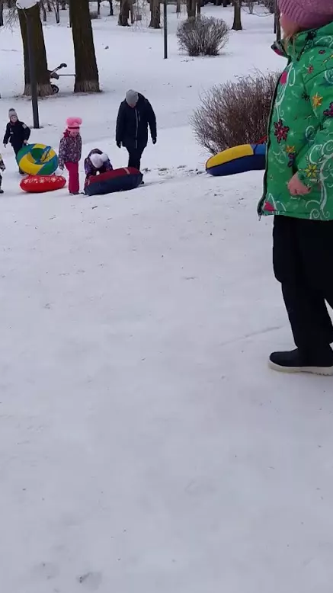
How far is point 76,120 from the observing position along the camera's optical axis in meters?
9.63

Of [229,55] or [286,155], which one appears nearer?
[286,155]

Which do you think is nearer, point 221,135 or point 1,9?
point 221,135

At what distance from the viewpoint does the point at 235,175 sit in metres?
7.74

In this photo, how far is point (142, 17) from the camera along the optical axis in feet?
162

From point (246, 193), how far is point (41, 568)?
4818 mm

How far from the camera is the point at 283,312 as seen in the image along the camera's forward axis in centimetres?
393

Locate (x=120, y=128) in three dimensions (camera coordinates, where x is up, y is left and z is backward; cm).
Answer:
(226, 63, -959)

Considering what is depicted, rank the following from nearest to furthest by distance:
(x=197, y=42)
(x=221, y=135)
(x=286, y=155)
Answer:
(x=286, y=155) → (x=221, y=135) → (x=197, y=42)

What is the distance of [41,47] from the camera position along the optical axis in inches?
715

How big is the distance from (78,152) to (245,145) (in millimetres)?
2455

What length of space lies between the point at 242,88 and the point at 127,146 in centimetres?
194

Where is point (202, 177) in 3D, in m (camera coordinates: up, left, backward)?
(1.40, -0.42, -8.43)

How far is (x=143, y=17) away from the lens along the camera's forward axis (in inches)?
1973

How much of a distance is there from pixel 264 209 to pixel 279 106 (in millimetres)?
433

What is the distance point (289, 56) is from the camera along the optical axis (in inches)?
110

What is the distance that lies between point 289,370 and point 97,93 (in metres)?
16.6

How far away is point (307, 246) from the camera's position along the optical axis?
2.90 meters

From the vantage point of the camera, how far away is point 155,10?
133 feet

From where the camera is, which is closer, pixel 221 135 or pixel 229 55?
pixel 221 135

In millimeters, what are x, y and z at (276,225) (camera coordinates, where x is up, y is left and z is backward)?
(296, -457, -2996)

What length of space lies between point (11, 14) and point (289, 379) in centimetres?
1859

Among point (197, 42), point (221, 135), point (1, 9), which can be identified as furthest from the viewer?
point (1, 9)
